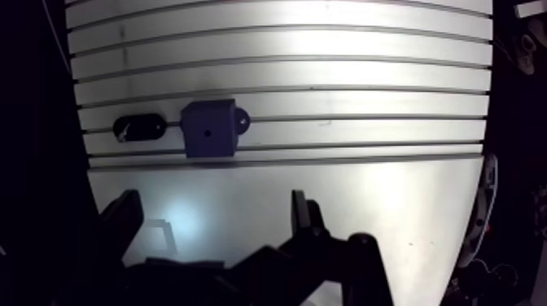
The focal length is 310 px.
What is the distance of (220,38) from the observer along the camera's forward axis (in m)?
0.467

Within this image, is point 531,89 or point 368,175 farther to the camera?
point 531,89

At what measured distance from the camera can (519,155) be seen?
155.3cm

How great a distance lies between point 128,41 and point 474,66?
0.628 m

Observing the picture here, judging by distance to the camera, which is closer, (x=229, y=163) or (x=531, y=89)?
(x=229, y=163)

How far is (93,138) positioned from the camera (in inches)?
20.94

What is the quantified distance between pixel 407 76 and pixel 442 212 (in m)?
0.291

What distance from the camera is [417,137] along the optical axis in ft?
1.711

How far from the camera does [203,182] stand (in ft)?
1.809

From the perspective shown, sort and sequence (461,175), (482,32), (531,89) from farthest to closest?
(531,89) > (461,175) > (482,32)

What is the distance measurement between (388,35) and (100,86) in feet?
1.671

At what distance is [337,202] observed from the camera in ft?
1.838

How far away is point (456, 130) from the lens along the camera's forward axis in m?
0.515

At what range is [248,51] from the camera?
0.475 meters

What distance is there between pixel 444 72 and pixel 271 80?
1.011ft

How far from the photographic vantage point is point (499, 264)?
184.8 cm

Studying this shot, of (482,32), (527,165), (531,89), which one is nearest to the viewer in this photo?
(482,32)

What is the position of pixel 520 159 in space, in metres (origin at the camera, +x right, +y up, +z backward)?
(1.646, 0.011, -1.564)

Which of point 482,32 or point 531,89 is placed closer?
point 482,32

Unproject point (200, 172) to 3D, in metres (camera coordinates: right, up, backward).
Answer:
(-0.123, -0.020, -0.544)

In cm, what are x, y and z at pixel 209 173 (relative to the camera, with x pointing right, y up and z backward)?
(-10.7, -2.1, -54.5)

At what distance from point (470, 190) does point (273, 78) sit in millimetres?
454
